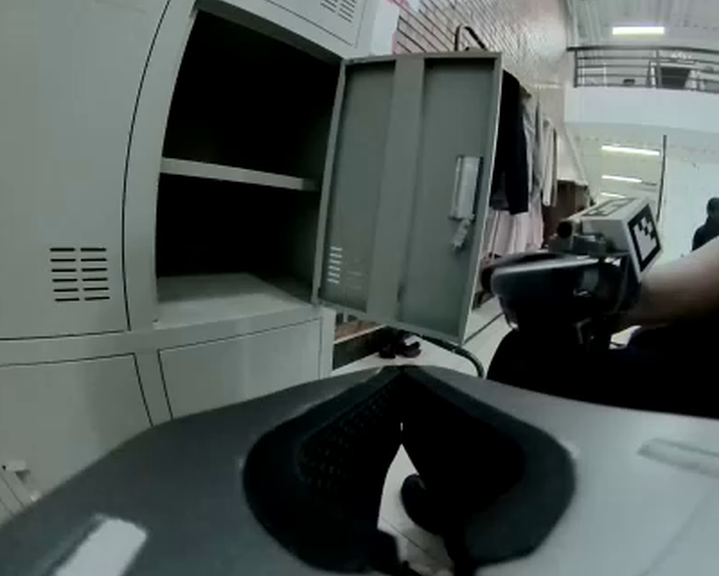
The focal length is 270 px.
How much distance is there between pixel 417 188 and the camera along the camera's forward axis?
363 mm

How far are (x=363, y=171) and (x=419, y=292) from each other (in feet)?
0.68

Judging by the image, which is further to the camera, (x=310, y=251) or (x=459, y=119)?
(x=310, y=251)

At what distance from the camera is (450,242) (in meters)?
0.36

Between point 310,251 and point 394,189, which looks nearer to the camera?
point 394,189

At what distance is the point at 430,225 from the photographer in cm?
36.8

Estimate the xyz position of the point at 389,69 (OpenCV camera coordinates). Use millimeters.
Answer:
(33, -335, 335)

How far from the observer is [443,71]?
30.3cm

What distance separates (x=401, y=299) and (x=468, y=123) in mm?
279

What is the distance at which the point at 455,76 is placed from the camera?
0.975 ft

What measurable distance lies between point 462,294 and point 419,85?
0.32 meters

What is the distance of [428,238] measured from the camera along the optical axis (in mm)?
373

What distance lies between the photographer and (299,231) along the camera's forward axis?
0.54 meters

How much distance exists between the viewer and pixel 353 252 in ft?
1.43

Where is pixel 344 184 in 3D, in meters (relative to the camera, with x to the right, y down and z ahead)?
(-0.028, -0.165, 0.418)

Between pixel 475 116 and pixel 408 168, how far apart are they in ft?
0.40

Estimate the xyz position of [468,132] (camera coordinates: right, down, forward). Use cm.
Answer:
(14.5, -21.2, 31.0)

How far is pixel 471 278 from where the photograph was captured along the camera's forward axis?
351 millimetres

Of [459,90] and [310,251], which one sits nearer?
[459,90]

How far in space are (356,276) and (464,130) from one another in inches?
10.87

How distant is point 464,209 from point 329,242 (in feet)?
0.74
